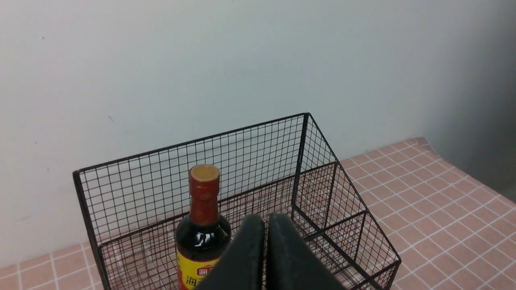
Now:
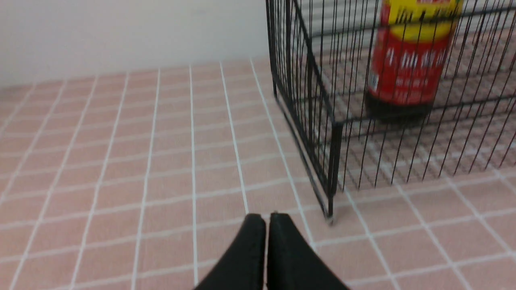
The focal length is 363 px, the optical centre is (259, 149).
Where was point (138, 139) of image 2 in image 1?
out of view
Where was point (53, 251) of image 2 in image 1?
out of view
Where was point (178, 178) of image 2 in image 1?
out of view
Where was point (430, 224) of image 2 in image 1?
out of view
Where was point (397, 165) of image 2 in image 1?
out of view
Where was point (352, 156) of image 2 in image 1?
out of view
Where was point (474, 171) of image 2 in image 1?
out of view
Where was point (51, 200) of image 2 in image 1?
out of view
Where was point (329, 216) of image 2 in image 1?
out of view
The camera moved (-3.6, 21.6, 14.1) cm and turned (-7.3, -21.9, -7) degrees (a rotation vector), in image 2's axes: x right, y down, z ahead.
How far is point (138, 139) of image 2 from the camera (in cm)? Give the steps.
In image 1: out of view, so can't triangulate
Depth ≈ 42.6 cm
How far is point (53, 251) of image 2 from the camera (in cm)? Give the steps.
In image 1: out of view, so can't triangulate
Depth ≈ 30.4 cm
